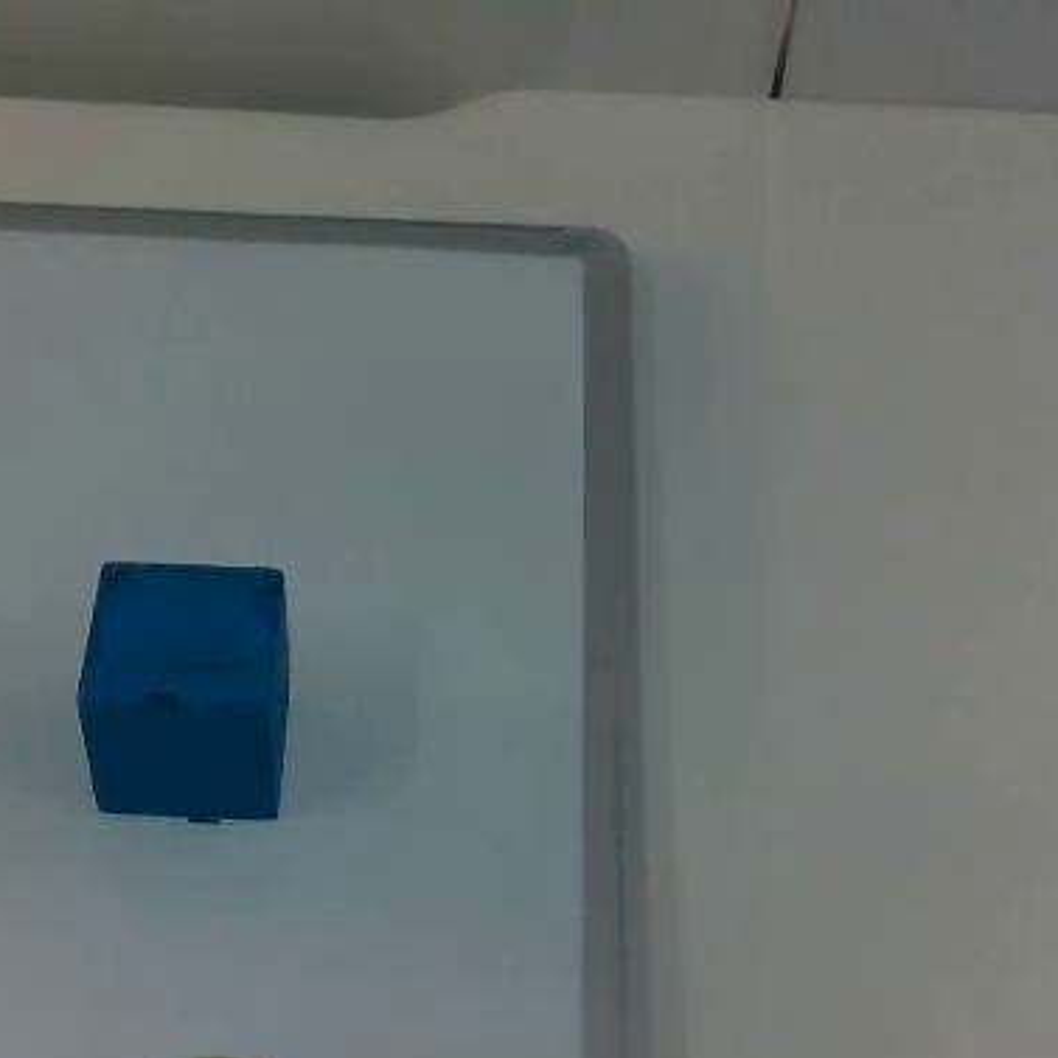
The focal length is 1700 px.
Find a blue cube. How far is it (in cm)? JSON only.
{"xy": [186, 691], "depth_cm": 42.6}
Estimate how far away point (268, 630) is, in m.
0.439
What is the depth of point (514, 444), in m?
0.564
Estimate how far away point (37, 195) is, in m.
0.675
